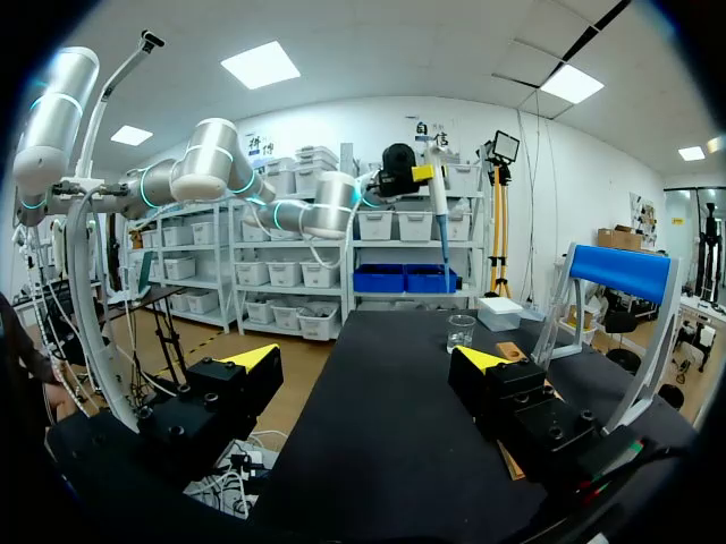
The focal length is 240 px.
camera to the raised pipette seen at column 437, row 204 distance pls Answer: The raised pipette seen at column 437, row 204 appears at a camera distance of 15.6 in.
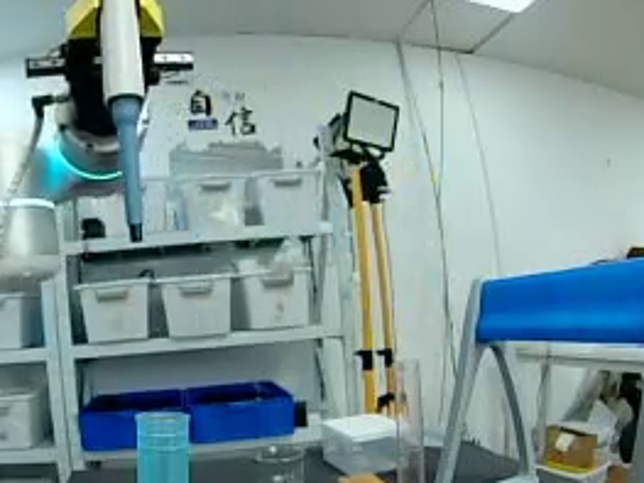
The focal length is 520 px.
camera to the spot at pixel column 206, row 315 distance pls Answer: The spot at pixel column 206, row 315 appears at a camera distance of 75.4 in.
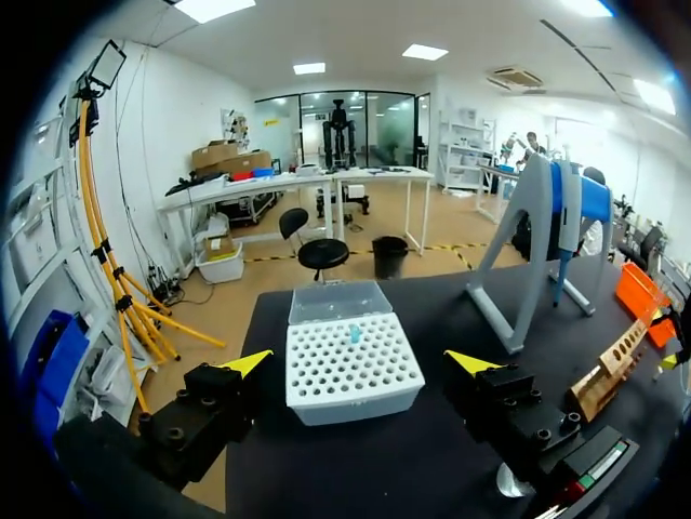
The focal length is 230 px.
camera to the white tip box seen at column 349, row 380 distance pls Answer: The white tip box seen at column 349, row 380 appears at a camera distance of 7.6 in.
